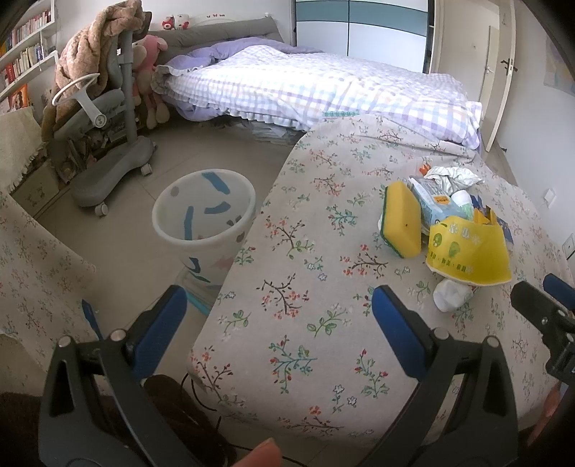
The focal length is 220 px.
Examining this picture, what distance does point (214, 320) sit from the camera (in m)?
0.218

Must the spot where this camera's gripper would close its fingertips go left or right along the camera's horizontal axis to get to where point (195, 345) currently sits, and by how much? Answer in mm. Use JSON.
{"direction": "left", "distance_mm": 88}

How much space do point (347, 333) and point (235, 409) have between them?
137 mm

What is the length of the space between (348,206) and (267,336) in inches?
8.36

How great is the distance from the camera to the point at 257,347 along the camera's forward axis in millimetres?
190

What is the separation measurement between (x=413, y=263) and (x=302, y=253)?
0.482 ft

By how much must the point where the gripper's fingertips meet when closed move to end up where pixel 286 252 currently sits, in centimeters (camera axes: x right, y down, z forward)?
(0.9, -0.3, 13.8)

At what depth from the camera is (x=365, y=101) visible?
502 millimetres

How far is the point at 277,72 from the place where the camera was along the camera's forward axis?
0.662m

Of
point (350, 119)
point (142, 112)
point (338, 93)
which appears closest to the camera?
point (350, 119)

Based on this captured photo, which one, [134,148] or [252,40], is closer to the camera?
[134,148]

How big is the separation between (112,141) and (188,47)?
0.904 meters

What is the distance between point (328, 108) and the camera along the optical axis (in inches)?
22.63

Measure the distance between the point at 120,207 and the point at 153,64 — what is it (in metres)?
1.071

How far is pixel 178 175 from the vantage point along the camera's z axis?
0.945m

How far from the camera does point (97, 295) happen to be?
533mm

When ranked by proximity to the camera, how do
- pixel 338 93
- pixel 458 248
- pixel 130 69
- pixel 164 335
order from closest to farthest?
pixel 164 335
pixel 458 248
pixel 338 93
pixel 130 69

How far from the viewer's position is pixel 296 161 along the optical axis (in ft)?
1.332

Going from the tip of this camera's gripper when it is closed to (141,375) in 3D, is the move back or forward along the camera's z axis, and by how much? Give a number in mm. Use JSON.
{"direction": "back", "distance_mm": 76}

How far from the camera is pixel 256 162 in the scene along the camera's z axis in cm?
98.6

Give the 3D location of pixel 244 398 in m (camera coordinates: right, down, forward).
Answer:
(-0.032, 0.161, 0.158)

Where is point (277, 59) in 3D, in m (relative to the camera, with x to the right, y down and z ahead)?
(-0.008, -0.966, 1.022)

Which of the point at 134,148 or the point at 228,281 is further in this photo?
the point at 134,148

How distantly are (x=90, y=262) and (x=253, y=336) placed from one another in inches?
32.40

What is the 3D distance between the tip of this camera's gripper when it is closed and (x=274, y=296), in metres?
0.106

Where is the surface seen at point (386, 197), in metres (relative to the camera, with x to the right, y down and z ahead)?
(0.138, -0.037, 0.259)

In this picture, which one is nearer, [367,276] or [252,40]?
[367,276]
